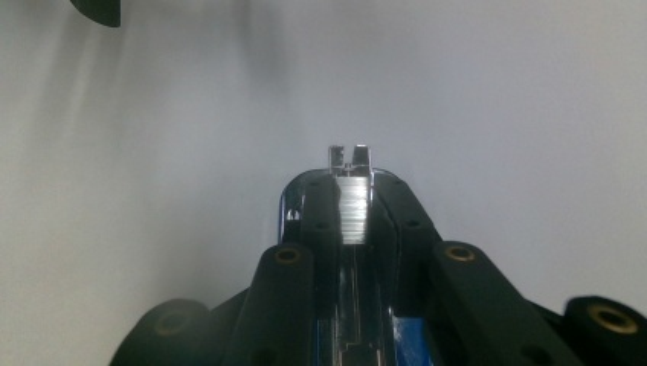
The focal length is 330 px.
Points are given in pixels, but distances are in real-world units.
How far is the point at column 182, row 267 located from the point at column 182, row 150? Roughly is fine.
6 centimeters
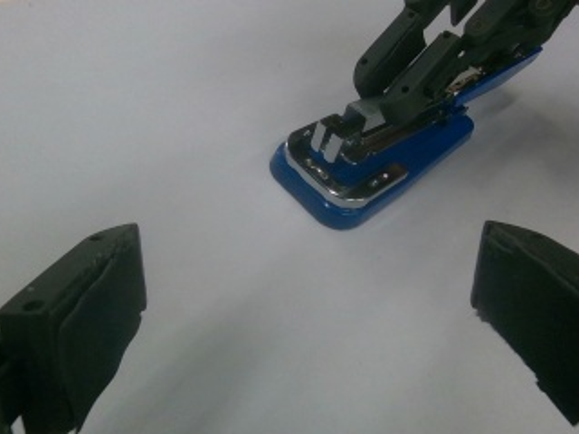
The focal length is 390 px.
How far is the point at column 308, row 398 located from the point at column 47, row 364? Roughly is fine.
10 centimeters
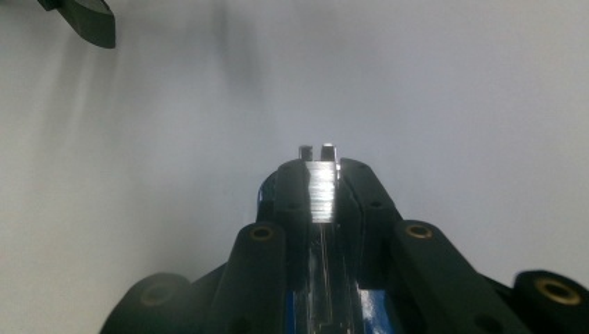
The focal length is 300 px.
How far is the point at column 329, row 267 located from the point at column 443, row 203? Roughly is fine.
9 centimeters
